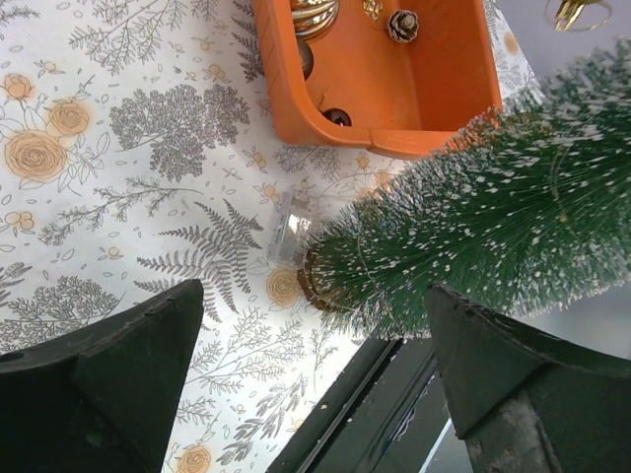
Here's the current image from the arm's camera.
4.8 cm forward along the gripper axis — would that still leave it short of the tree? No
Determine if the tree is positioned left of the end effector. No
